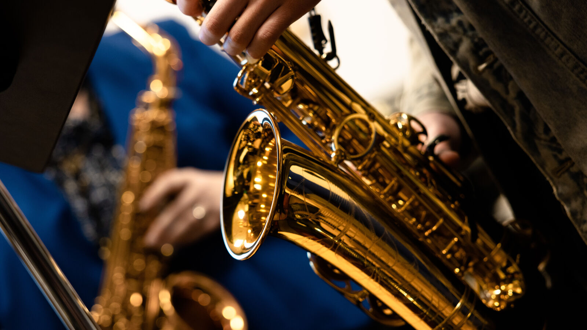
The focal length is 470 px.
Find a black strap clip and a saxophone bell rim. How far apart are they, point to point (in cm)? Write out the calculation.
Black strap clip: at (322, 37), depth ≈ 34.8 cm
Saxophone bell rim: at (232, 162), depth ≈ 36.3 cm
Difference across the image ≈ 11.5 cm
Depth difference = 36.3 − 34.8 = 1.5 cm
Total distance = √(difference across the image² + depth difference²) = √(11.5² + 1.5²) = 11.6 cm
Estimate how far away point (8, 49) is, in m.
0.252
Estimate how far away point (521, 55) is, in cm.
29.6
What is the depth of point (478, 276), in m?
0.389
